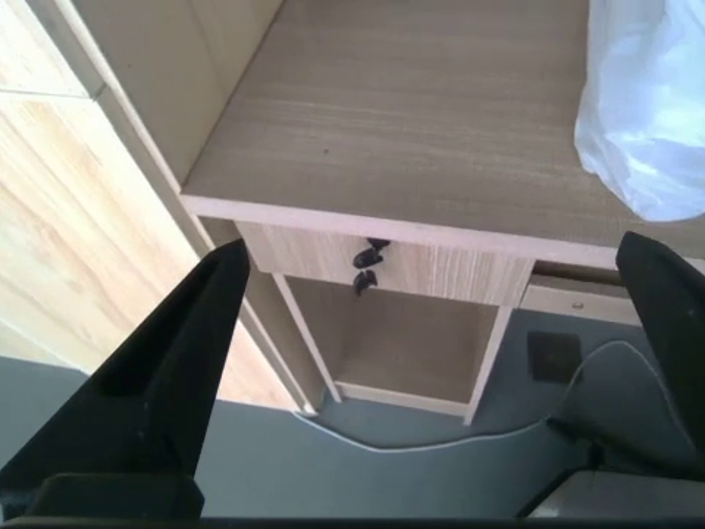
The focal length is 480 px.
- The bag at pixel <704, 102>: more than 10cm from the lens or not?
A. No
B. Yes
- B. Yes
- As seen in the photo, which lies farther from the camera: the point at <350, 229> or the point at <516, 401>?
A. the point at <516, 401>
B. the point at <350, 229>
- A. the point at <516, 401>
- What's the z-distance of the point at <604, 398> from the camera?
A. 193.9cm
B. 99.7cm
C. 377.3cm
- B. 99.7cm
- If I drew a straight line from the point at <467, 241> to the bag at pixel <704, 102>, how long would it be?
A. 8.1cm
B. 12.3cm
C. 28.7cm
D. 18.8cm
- D. 18.8cm
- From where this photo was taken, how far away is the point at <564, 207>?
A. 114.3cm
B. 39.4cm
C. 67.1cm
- B. 39.4cm
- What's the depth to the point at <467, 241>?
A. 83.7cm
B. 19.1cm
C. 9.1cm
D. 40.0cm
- D. 40.0cm
